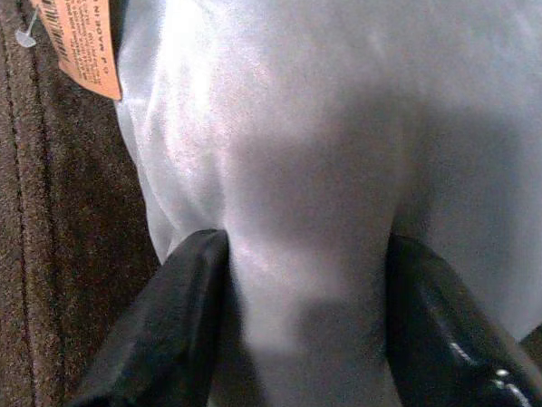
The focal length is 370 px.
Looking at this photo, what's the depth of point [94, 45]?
approximately 116 mm
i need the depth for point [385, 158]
approximately 81 mm
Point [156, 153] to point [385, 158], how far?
approximately 61 mm
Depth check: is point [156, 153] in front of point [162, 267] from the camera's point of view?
no
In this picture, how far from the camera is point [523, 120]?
approximately 101 mm
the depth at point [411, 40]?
approximately 88 mm
